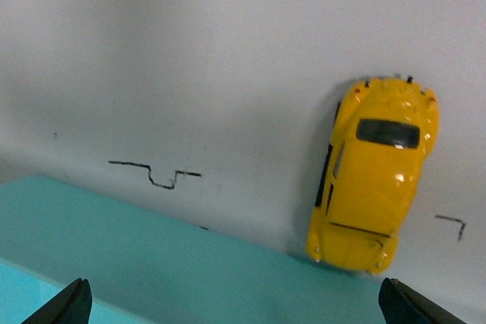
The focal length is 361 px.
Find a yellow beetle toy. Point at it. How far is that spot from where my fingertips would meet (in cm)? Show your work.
Where the fingertips would meet: pixel (228, 281), depth: about 10.2 cm
Yellow beetle toy: pixel (374, 171), depth: about 16.8 cm
Ahead = object depth - fingertip depth = 16.8 - 10.2 = 6.6 cm
Right of the fingertips: about 7.4 cm
Down from the fingertips: about -3.7 cm
Straight-line distance = sqrt(ahead^2 + right^2 + down^2) = sqrt(6.6^2 + 7.4^2 + (-3.7)^2) = 10.6 cm
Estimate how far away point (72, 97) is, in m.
0.255
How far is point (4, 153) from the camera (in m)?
0.303
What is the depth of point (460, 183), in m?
0.180
